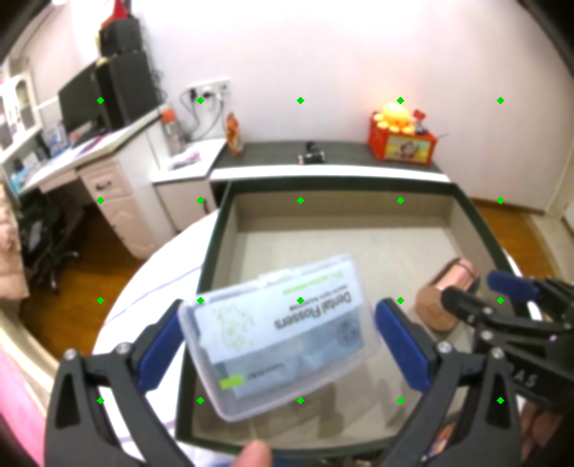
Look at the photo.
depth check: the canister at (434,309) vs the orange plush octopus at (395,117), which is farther The orange plush octopus.
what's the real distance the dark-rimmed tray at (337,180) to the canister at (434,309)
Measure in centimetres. Approximately 15.9 centimetres.
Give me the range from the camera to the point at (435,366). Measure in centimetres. Approximately 5.5 centimetres.
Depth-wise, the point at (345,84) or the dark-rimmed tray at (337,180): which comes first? The dark-rimmed tray at (337,180).
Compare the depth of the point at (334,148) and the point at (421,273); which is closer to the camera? The point at (421,273).
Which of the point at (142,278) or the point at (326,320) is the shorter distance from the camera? The point at (326,320).
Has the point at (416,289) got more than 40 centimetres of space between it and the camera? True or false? False.
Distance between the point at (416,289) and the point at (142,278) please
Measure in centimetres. Approximately 29.2 centimetres.
